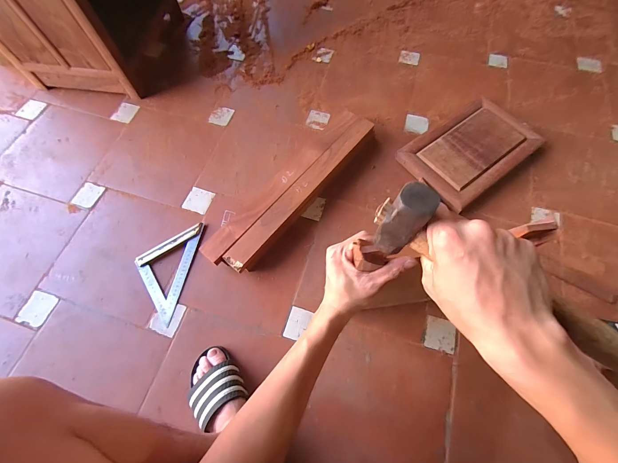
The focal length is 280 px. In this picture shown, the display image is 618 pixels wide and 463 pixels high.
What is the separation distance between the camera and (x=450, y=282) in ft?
0.76

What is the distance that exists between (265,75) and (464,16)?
2.682ft

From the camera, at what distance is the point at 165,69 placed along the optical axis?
1.00 metres

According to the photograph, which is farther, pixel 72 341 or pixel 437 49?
pixel 437 49

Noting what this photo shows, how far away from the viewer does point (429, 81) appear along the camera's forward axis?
0.96m

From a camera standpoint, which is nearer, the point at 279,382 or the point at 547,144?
the point at 279,382

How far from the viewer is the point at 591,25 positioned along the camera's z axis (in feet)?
3.45

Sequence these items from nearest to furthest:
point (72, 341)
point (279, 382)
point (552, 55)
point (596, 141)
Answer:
point (279, 382)
point (72, 341)
point (596, 141)
point (552, 55)

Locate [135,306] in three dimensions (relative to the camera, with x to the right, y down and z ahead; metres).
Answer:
(-0.393, 0.169, 0.638)

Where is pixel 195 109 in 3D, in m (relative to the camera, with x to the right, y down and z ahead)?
(-0.370, -0.398, 0.918)

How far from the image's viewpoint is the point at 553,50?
1.01 metres

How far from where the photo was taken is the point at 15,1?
716mm

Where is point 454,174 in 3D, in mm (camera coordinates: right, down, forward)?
(398, -156, 772)

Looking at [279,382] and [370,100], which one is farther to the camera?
[370,100]

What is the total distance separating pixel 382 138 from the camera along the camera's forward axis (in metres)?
0.85

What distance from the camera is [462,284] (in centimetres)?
22.5

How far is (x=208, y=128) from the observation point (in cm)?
87.7

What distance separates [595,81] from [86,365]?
165.8 cm

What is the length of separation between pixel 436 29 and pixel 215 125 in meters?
0.90

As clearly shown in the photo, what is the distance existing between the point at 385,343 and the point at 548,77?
3.483 ft

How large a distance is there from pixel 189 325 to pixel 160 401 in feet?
0.49

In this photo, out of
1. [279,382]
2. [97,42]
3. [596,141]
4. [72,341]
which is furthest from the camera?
[596,141]

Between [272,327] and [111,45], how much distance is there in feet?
2.96
